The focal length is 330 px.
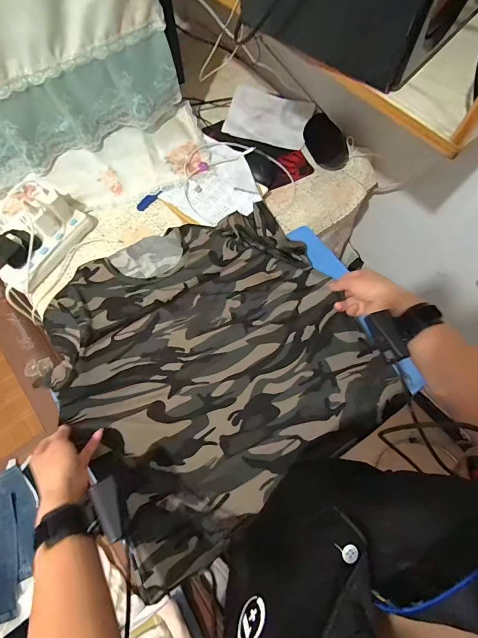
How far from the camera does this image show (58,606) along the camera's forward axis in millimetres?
292

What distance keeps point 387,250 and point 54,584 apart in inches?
40.59

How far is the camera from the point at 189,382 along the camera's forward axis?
0.58 metres

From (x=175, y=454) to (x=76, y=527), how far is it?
0.18m

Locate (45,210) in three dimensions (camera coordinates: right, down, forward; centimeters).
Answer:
(-38.9, -21.6, 66.7)

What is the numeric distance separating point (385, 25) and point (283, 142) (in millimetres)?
488

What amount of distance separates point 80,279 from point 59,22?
44.1 centimetres

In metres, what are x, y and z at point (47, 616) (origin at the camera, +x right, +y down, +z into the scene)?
(-0.174, 0.270, 0.285)

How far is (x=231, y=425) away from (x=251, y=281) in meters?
0.28

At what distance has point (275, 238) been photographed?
710mm

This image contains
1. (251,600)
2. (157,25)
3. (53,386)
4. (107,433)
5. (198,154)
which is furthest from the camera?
(198,154)

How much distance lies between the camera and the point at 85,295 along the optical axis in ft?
2.22

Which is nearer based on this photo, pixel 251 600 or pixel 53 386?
pixel 251 600

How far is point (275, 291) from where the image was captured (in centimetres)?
62.6

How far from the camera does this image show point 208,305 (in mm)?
640

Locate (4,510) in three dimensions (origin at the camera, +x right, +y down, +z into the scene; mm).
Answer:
(-563, 460, 763)

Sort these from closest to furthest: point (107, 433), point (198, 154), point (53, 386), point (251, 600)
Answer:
point (251, 600)
point (107, 433)
point (53, 386)
point (198, 154)

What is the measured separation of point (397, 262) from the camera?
0.98 metres

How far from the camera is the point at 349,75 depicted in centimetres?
45.1

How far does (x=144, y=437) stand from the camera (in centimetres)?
50.5

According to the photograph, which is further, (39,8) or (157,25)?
(157,25)

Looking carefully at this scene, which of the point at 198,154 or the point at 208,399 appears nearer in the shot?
the point at 208,399

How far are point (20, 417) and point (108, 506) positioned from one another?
27.45 inches
